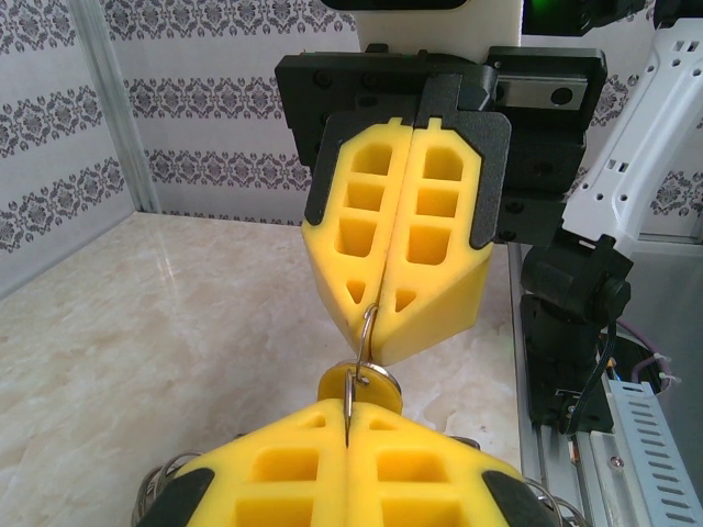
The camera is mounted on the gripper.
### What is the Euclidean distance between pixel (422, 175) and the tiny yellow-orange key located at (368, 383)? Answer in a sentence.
As the crow flies, pixel (422, 175) to the tiny yellow-orange key located at (368, 383) is 56mm.

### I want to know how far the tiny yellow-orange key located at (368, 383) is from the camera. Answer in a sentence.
Judging by eye, the tiny yellow-orange key located at (368, 383) is 103mm from the camera.

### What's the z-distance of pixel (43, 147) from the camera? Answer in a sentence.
Measured from the camera, pixel (43, 147) is 705mm away.

